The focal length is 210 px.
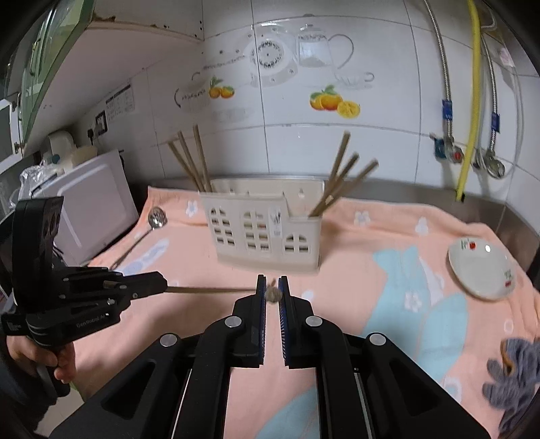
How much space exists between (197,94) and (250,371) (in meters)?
0.544

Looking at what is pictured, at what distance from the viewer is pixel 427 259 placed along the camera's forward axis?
1.059 ft

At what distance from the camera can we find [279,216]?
0.291 metres

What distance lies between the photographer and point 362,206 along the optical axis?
1.301ft

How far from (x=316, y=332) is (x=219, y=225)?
286mm

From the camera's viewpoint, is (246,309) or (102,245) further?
(102,245)

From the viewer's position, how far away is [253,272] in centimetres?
35.6

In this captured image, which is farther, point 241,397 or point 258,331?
point 241,397

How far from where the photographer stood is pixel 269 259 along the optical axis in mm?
340

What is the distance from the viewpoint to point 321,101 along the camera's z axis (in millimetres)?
340

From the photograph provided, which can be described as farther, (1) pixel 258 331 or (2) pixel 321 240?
(2) pixel 321 240

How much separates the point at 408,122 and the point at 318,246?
30.9cm

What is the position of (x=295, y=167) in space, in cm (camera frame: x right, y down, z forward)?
(5.6, -13.4, 43.4)

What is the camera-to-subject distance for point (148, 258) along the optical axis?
16.30 inches

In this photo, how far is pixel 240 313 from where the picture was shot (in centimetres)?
8.7

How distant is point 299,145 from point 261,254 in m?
0.238

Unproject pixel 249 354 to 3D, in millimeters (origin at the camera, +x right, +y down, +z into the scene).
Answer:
(-7, 45, 65)
